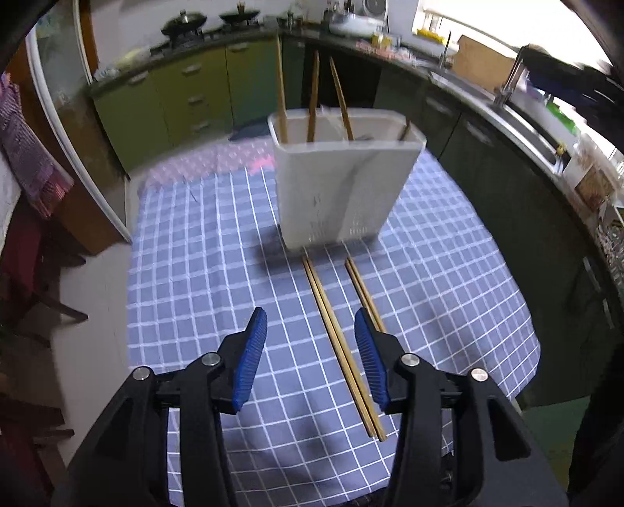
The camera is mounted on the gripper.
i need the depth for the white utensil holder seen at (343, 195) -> 23 cm
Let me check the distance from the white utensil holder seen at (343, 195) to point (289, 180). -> 6 cm
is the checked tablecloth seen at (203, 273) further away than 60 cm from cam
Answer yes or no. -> no
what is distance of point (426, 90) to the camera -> 65 cm
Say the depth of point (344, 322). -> 27 cm
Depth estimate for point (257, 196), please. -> 35 cm
